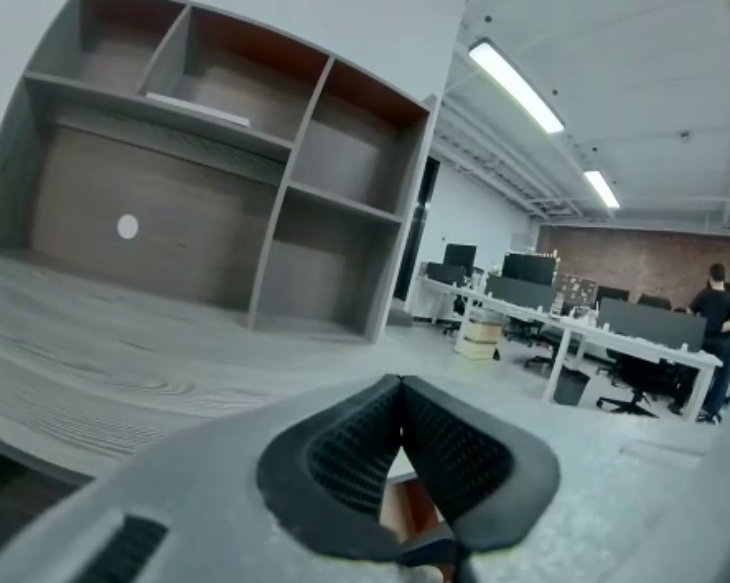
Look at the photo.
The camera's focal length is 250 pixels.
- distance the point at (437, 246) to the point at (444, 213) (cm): 58
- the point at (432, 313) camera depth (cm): 428
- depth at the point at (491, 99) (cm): 199
